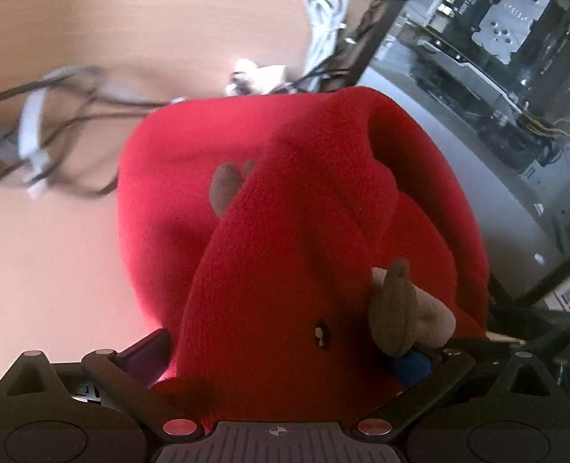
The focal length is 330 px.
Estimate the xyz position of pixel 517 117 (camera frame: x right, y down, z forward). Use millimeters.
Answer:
(257, -130, 279)

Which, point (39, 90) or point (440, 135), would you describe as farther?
point (440, 135)

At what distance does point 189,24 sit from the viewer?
0.26m

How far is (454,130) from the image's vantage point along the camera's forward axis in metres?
0.32

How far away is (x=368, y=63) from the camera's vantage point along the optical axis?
13.86 inches

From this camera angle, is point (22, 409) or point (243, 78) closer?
point (22, 409)

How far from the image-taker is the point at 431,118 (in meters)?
0.33

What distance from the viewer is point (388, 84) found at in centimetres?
34.7

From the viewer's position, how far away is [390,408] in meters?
0.06

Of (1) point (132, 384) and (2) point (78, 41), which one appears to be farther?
(2) point (78, 41)

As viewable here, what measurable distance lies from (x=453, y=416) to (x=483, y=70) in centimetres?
37.5

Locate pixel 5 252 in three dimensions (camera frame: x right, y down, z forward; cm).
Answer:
(-18.2, 1.1, 15.6)

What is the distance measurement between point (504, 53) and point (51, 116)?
44.3cm

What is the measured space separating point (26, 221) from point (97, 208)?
0.06 meters

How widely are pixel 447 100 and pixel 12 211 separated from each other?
444 mm

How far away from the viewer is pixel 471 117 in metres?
0.32

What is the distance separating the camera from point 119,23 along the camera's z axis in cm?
21.3

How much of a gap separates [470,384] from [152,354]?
0.10m

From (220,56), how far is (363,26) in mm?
190

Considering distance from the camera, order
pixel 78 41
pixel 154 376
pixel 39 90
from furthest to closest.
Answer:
pixel 78 41, pixel 39 90, pixel 154 376

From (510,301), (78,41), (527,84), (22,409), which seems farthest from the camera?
(510,301)

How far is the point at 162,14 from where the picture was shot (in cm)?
23.5

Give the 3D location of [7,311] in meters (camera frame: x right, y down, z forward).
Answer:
(-0.163, 0.044, 0.136)
